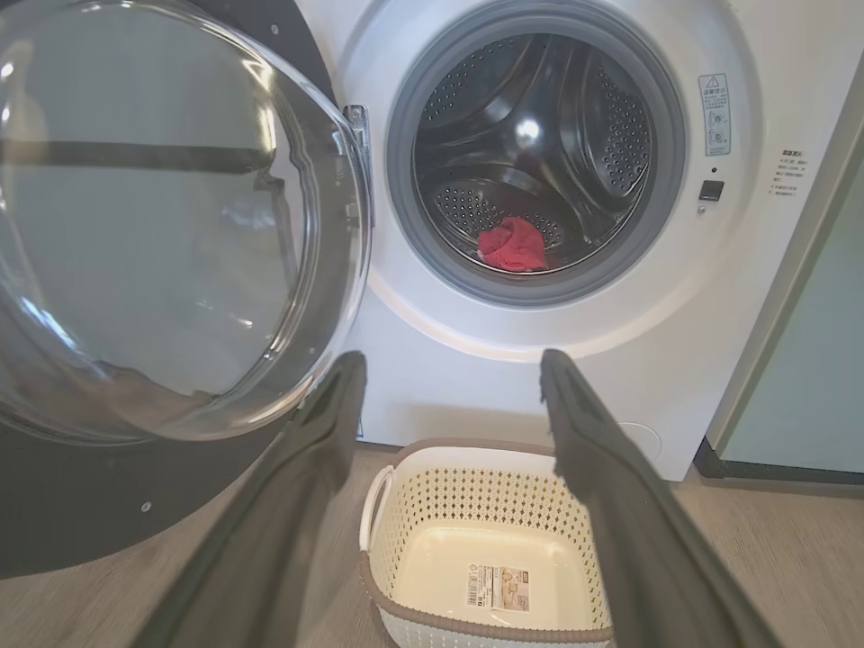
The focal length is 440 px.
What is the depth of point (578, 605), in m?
0.54
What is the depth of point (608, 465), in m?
0.07
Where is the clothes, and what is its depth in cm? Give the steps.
Location: (512, 246)
Edge pixels: (479, 248), (542, 241)
Size in pixels = √((542 − 479)² + (248 − 241)²) = 63 px
Real size ≈ 8.0 cm
Depth = focal length × real size / size in pixels = 440 × 8.0 / 63 = 55.9 cm
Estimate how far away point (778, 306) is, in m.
0.53
